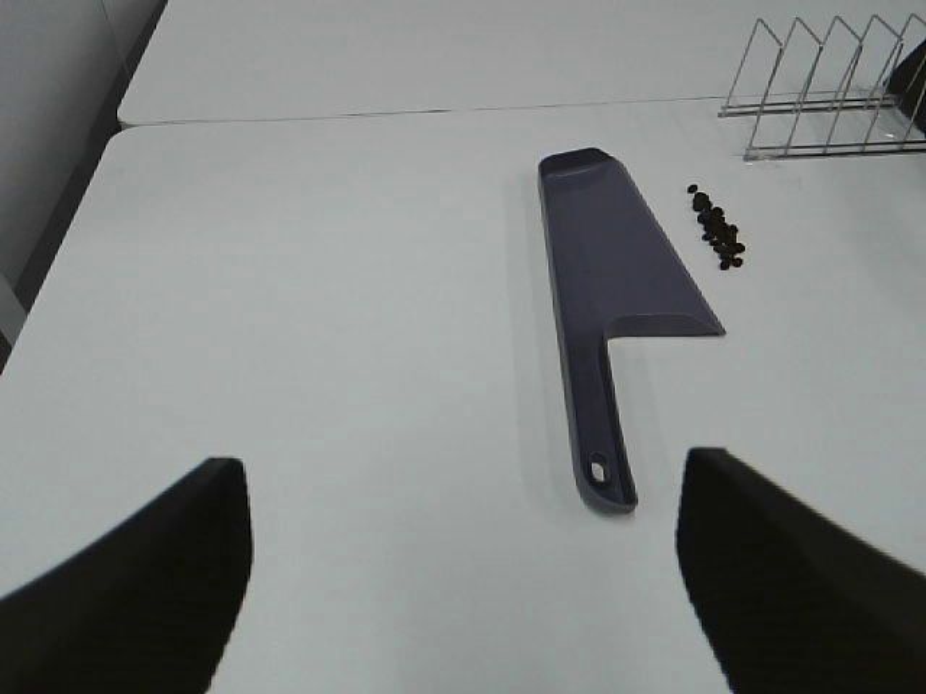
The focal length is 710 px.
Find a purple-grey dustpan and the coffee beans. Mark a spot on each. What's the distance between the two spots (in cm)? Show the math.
Purple-grey dustpan: pixel (614, 245), depth ≈ 56.6 cm
Coffee beans: pixel (716, 233), depth ≈ 57.4 cm
Gap across the image ≈ 8.4 cm
Depth gap = 57.4 - 56.6 = 0.8 cm
Straight-line distance = sqrt(gap across the image^2 + depth gap^2) = sqrt(8.4^2 + 0.8^2) = 8.4 cm
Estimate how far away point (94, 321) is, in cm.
50.6
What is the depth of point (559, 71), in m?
0.77
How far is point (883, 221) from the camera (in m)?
0.59
